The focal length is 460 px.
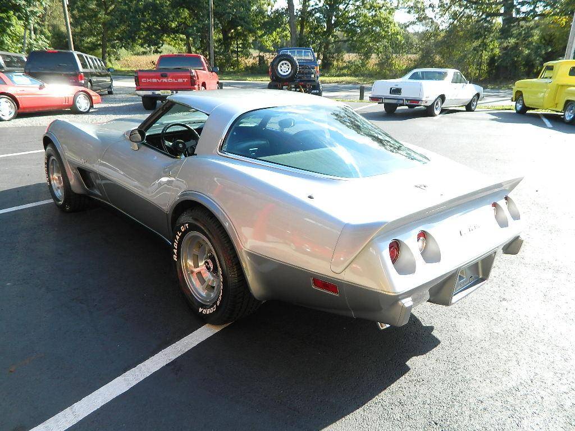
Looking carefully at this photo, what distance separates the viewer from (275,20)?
38031 mm

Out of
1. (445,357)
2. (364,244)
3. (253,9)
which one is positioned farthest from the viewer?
(253,9)

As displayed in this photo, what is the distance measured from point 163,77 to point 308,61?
914 centimetres

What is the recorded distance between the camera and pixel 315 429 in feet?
7.11

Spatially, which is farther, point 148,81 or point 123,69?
point 123,69

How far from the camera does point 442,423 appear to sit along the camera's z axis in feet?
7.29

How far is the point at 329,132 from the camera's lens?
3.28 meters

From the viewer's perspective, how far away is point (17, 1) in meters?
22.7

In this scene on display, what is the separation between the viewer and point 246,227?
102 inches

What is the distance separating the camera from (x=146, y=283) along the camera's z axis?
3553mm

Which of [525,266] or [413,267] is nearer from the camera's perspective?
[413,267]

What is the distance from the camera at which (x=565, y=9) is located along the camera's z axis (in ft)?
92.6

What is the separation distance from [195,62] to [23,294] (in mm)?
13532

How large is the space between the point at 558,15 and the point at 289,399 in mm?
33999

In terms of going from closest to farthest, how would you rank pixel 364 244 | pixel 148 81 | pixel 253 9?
pixel 364 244 → pixel 148 81 → pixel 253 9

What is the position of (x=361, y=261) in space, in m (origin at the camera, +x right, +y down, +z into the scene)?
(0.35, 0.22, 2.19)

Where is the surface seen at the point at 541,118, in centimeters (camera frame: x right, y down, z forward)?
(792, -304, 1445)

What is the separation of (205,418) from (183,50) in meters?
47.6

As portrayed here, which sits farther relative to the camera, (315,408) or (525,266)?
(525,266)

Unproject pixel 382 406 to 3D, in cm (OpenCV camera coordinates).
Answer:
(48, 96, 233)

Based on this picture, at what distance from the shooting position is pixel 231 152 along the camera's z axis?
3.05 meters

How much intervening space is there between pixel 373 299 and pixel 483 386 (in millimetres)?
849

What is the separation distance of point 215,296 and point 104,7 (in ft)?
145
